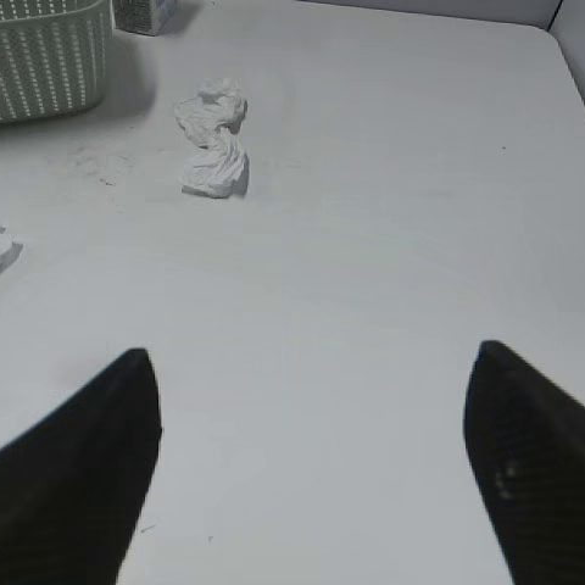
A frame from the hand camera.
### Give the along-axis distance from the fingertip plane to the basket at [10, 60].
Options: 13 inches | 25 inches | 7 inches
13 inches

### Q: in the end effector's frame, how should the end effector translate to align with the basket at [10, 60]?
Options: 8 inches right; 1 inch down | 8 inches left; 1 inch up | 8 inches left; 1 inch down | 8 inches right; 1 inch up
8 inches left; 1 inch up

